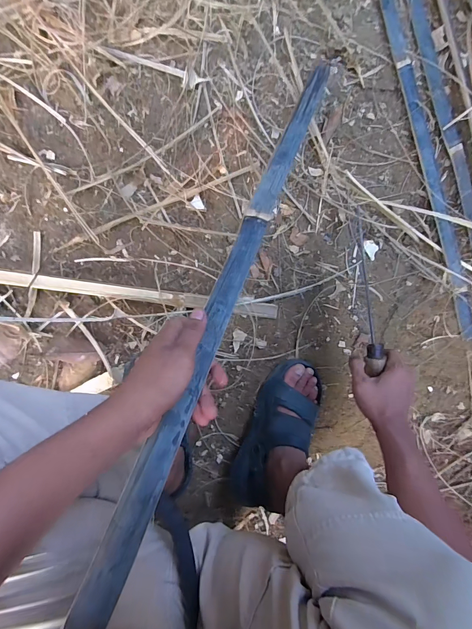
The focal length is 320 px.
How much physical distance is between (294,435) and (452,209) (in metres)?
0.54

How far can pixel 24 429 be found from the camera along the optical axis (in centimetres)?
31.5

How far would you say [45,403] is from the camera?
0.35m

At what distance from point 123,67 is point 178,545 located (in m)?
0.72

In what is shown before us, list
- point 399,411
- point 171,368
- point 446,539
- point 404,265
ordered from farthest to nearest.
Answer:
1. point 404,265
2. point 399,411
3. point 446,539
4. point 171,368

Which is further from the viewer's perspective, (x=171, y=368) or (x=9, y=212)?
(x=9, y=212)

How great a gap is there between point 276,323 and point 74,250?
37.9 centimetres

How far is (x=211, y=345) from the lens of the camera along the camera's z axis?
342 millimetres

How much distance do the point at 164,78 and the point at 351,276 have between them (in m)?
0.49

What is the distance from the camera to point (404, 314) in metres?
0.65

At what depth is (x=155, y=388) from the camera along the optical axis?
0.871ft

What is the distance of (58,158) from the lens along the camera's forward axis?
0.56m

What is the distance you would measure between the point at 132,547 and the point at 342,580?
16.9 centimetres

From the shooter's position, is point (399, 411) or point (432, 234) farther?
point (432, 234)

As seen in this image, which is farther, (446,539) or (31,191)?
(31,191)

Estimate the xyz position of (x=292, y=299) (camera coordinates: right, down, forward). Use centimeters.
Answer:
(10.8, -2.7, 60.5)

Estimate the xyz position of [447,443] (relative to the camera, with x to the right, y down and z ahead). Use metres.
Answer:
(0.455, 0.277, 0.671)

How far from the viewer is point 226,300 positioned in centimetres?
36.2

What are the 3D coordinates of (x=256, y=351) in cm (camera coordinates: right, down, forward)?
(4.0, 7.0, 60.8)

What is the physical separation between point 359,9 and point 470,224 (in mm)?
448

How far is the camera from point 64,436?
0.801 feet

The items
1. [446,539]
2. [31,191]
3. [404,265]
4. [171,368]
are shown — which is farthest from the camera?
[404,265]

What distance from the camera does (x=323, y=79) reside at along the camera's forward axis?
0.55m
